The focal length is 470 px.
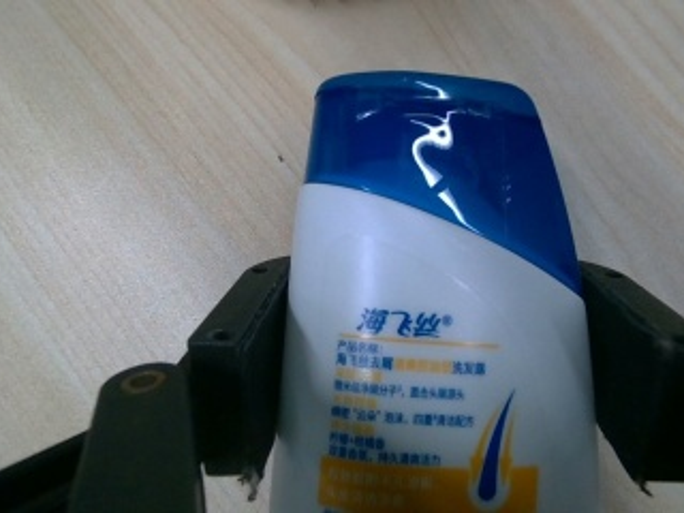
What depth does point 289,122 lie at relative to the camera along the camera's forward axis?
0.116 metres

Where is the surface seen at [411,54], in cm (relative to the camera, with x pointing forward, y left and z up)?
(11.5, -1.8, 5.1)

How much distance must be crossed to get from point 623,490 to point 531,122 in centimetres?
7.8

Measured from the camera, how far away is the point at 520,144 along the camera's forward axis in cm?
7.0

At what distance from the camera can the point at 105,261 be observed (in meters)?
0.117

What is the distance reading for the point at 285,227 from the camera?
11.4 centimetres

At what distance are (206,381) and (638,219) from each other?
4.03 inches

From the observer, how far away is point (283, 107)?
11.7 centimetres

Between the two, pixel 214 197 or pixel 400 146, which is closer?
pixel 400 146

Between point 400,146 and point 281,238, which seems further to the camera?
point 281,238

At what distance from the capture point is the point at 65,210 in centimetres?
11.9

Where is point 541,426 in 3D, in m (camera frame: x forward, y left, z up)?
(0.064, -0.029, -0.024)

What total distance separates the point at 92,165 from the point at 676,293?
0.145 meters

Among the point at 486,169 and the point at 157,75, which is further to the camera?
the point at 157,75

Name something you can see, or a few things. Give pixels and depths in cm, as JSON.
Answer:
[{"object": "shampoo bottle", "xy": [434, 321], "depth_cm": 6.5}]

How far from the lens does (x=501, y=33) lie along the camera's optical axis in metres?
0.114

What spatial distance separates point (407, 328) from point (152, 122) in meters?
0.089

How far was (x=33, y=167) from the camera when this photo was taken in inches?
4.76
